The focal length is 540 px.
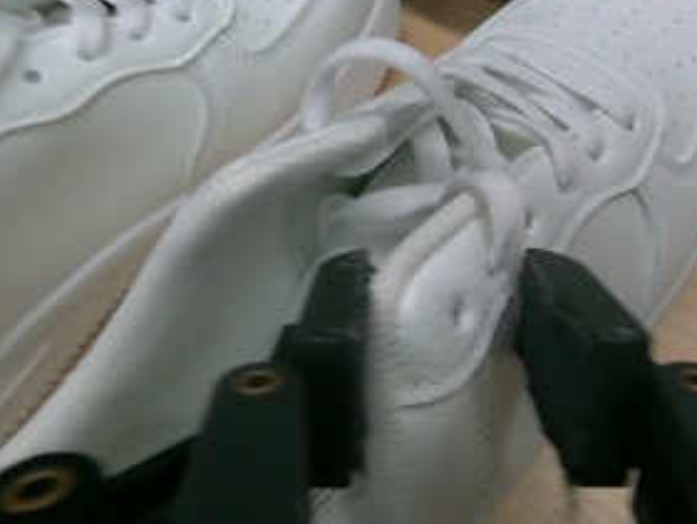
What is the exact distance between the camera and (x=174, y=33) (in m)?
0.169

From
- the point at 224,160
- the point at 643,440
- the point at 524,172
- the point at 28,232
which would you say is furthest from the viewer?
the point at 224,160

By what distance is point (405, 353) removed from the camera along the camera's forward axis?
0.078m

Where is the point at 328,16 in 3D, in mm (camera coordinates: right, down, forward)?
(-7, -87, 193)

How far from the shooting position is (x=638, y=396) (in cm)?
6.7

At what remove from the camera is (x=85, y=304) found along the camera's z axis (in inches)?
7.56

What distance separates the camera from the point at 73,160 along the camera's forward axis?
15.8 centimetres

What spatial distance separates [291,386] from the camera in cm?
6.7

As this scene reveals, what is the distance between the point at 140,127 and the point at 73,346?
8.6cm

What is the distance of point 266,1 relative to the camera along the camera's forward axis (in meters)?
0.185

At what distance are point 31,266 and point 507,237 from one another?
0.142 metres

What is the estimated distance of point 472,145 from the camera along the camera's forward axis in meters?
0.099

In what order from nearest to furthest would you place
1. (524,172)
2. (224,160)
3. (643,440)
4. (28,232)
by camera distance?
(643,440), (524,172), (28,232), (224,160)

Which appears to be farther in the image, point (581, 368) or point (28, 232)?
point (28, 232)

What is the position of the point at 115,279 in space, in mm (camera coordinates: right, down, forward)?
(-80, 6, 196)

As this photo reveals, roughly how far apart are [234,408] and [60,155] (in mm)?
121

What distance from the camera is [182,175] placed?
18.4cm

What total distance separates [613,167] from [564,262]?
45mm

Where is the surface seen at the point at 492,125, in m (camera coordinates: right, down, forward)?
(0.030, -0.029, 0.111)

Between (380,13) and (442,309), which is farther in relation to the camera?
(380,13)

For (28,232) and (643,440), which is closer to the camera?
(643,440)

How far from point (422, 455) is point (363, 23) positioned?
175 mm
